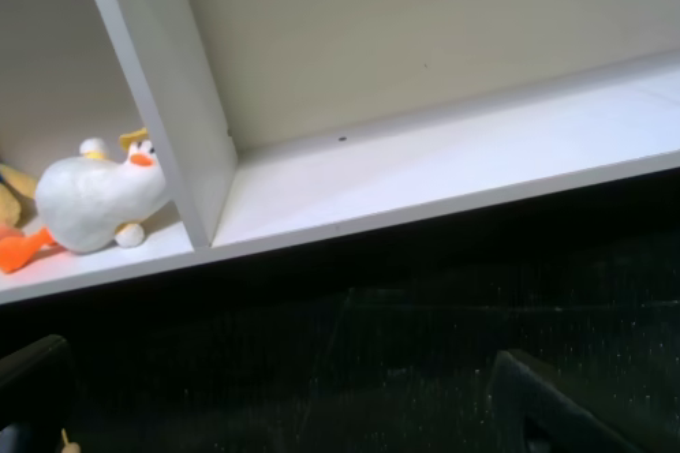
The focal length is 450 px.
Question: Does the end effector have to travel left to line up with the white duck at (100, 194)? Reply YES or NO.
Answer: YES

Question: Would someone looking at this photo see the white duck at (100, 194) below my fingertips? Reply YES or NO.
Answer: NO

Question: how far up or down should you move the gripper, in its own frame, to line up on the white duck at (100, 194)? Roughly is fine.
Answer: down: 7 cm

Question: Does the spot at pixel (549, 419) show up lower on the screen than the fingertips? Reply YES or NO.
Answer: YES

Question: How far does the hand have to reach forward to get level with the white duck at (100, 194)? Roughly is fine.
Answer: 23 cm

